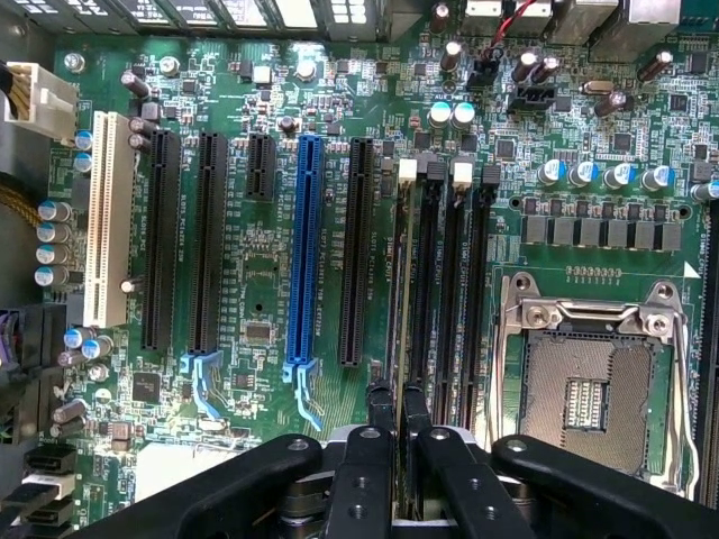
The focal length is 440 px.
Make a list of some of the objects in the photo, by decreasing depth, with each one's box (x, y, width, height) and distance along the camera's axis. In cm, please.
- green motherboard: [56, 21, 663, 506]; 17.3 cm
- white power connector: [4, 62, 75, 84]; 17.1 cm

